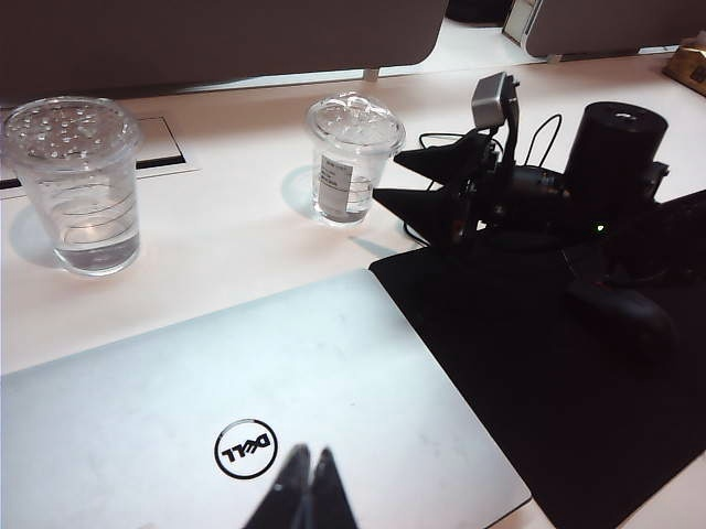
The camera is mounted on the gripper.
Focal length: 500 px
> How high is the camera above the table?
35.1 centimetres
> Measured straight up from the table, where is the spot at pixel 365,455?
1.9 centimetres
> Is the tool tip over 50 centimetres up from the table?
No
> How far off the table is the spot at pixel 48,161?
12.2 centimetres
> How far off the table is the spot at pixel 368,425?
1.9 centimetres
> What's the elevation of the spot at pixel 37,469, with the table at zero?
1.9 centimetres
